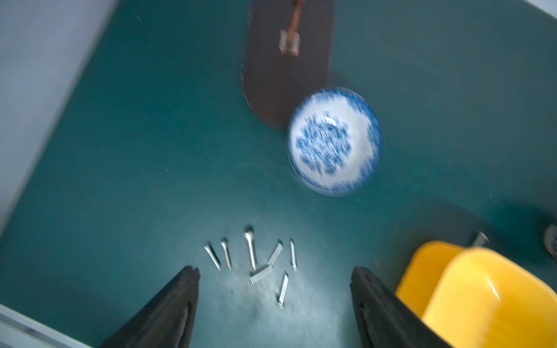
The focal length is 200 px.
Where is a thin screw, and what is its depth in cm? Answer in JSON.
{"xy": [207, 247], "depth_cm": 27.2}
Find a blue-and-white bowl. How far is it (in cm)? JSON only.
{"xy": [333, 132], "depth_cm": 27.6}
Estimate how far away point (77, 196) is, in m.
0.269
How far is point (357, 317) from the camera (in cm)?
9.1
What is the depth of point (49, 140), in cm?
27.1
